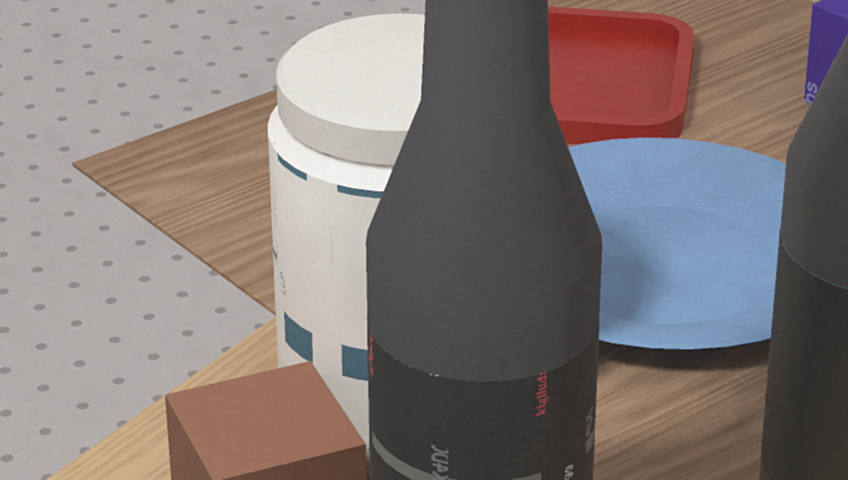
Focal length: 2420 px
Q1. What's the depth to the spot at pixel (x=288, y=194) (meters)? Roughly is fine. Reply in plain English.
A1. The camera is 0.71 metres from the spot at pixel (x=288, y=194).

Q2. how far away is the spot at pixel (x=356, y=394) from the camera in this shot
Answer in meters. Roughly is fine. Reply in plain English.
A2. About 0.73 metres from the camera.

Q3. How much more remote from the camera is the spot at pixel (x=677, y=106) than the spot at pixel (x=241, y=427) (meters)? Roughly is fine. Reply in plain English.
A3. Roughly 0.24 metres.

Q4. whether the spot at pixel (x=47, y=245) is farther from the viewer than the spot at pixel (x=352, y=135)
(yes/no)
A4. Yes

